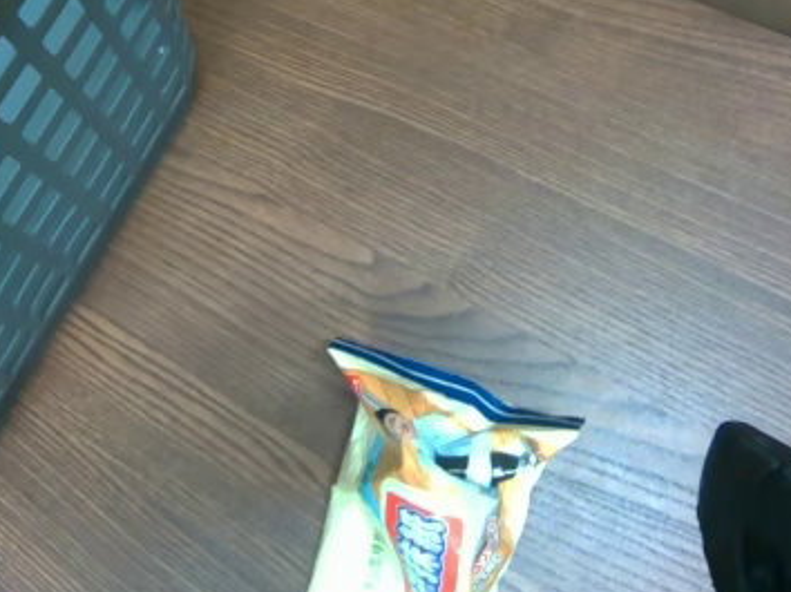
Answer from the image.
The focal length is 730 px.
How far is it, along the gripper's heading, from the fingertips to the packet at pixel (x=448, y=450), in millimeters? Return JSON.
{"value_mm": 194}
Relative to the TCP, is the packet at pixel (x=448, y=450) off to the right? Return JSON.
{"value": true}
